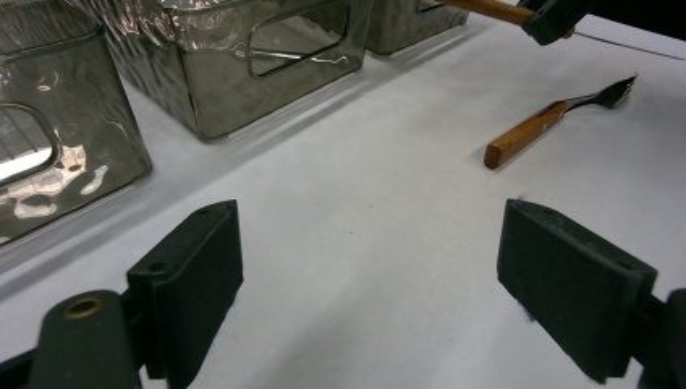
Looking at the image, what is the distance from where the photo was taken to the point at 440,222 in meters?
0.188

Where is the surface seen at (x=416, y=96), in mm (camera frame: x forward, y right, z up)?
(270, 57, 76)

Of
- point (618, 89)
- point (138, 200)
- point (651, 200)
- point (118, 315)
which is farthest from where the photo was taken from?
point (618, 89)

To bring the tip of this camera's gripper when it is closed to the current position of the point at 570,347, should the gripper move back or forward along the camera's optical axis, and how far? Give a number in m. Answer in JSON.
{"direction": "back", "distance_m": 0.040}

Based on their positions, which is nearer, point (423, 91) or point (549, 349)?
point (549, 349)

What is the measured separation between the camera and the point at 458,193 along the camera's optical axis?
20.4cm

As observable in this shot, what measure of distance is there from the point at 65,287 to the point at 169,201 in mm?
56

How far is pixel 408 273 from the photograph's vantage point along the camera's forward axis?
16.5 cm

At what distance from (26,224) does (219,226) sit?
0.131m

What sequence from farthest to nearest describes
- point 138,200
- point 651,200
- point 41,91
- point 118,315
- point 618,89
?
point 618,89, point 651,200, point 138,200, point 41,91, point 118,315

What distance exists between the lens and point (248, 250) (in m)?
0.165

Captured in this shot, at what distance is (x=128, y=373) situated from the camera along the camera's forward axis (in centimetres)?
4.6

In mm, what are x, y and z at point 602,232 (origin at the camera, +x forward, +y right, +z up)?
(194, 145, -21)

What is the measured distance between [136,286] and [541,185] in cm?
22.2

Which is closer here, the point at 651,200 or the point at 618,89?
the point at 651,200

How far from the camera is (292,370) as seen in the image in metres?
0.132

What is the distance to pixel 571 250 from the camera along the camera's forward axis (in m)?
0.072

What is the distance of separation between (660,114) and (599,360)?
32.5 cm

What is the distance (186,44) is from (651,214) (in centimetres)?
27.3

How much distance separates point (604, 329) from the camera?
0.215ft

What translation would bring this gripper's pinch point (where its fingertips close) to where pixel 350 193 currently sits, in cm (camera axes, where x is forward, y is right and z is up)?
(8.2, -0.6, 0.8)

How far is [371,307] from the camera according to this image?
0.497ft

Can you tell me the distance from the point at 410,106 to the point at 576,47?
0.240 metres

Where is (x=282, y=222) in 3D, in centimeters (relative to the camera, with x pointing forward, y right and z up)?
(17.7, -3.1, -1.4)

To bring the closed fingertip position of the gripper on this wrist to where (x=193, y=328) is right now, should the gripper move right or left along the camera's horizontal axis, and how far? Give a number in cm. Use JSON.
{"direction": "left", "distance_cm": 3.9}

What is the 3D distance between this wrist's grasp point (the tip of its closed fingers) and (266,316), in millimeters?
67

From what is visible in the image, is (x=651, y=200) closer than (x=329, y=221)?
No
